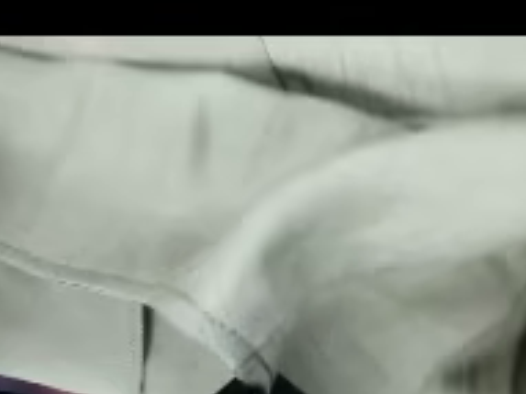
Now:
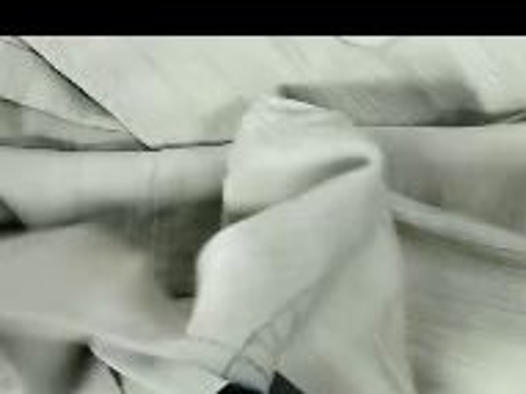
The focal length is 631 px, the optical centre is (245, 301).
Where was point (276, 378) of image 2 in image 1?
on the gripper
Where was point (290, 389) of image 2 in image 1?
on the gripper
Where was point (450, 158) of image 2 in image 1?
out of view
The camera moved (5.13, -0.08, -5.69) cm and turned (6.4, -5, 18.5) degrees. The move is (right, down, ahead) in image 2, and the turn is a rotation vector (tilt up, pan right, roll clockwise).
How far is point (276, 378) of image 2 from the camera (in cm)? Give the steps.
Same point in image 1: it moves with the camera, so can't triangulate
Depth: about 15.5 cm
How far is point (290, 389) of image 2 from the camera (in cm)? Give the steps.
Same point in image 1: it moves with the camera, so can't triangulate
Depth: about 14.7 cm
